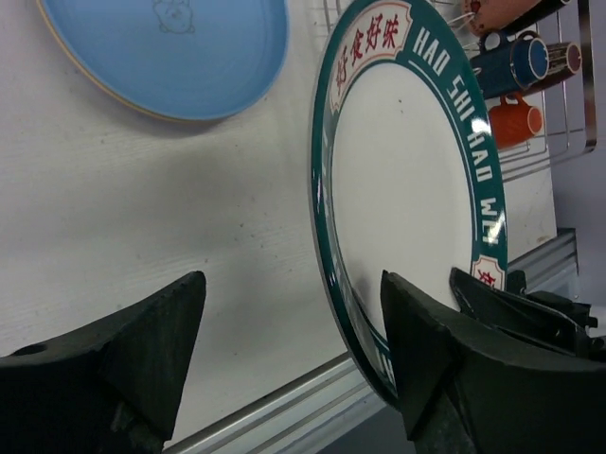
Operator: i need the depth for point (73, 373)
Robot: It's 0.062 meters away.
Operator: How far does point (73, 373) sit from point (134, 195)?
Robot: About 0.293 meters apart.
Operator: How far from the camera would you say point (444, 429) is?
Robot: Maybe 0.074 meters.
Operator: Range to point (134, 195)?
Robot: Depth: 0.326 meters.
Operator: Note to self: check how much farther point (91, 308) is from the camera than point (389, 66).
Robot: Point (91, 308) is 0.132 meters farther back.
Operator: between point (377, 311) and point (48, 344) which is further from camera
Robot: The more distant is point (377, 311).
